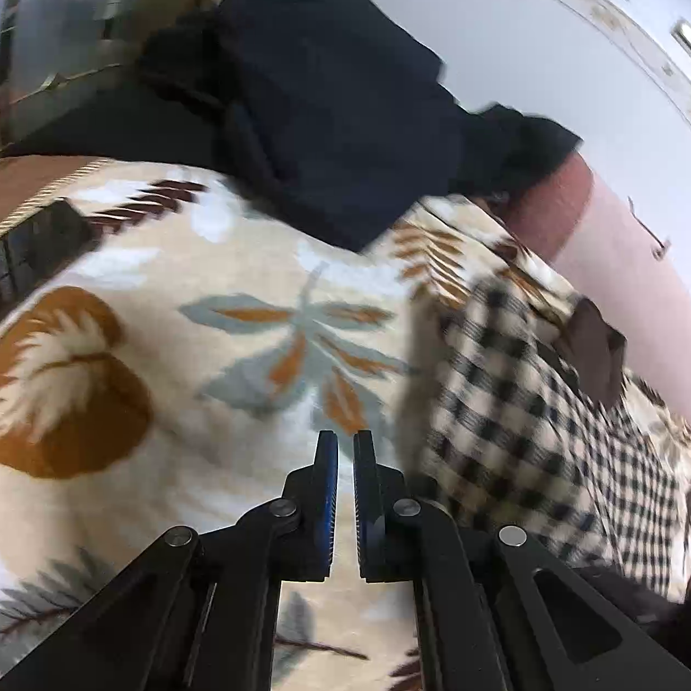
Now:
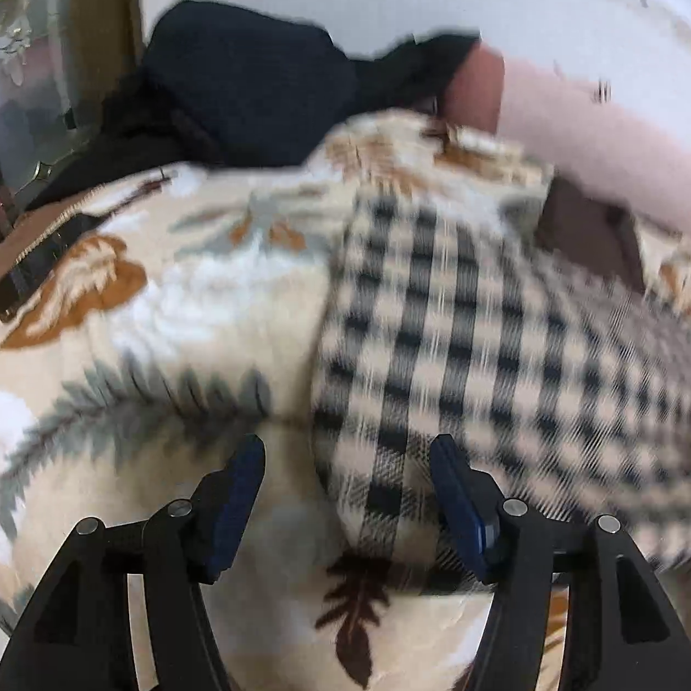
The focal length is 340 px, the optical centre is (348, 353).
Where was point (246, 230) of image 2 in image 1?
[294, 370]
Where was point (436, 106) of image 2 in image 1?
[505, 204]
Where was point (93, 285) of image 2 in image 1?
[71, 399]
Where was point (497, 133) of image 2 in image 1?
[554, 263]
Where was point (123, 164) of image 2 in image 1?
[144, 139]
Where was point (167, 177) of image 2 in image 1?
[192, 186]
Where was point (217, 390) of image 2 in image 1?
hidden
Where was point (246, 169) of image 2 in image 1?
[296, 226]
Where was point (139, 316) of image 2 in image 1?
[147, 486]
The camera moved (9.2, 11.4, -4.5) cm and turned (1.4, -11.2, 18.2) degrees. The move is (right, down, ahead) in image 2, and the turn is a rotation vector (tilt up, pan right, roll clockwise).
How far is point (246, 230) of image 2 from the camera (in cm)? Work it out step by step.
Match in image 1: (294, 370)
Lens distortion: too large to triangulate
Depth by eye ≈ 24.4 cm
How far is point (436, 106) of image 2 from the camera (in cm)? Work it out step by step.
Match in image 1: (505, 204)
Lens distortion: too large to triangulate
Depth by eye ≈ 44.8 cm
